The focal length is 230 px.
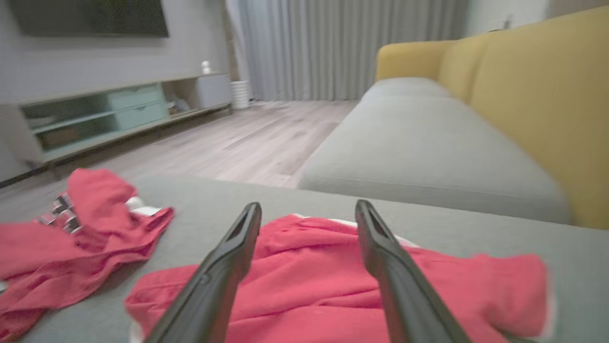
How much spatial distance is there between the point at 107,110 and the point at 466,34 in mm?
3654

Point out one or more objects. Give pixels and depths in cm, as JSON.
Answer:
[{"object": "low TV cabinet", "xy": [95, 114], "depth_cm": 172.2}, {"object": "shorts", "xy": [333, 286], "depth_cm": 18.7}]

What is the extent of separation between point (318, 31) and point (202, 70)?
1.647 m

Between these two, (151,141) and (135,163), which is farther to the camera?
(151,141)

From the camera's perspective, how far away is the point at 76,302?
223mm

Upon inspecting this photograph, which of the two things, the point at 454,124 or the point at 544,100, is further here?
the point at 454,124

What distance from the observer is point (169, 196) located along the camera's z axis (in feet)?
1.369

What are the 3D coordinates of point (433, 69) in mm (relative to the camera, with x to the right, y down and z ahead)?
(1229, -1163, 2222)

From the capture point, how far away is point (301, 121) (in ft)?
8.098

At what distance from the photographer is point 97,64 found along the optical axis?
6.009 feet

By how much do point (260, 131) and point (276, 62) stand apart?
76.93 inches

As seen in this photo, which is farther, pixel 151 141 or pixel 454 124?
pixel 151 141

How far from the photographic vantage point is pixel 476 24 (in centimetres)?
226.2

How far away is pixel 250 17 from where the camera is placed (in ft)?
11.147

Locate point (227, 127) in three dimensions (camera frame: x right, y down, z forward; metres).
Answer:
(-0.810, -0.663, 2.445)

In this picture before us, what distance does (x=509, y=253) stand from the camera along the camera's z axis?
0.243 m

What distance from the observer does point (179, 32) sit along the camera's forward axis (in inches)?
98.73

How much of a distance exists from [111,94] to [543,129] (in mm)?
2409
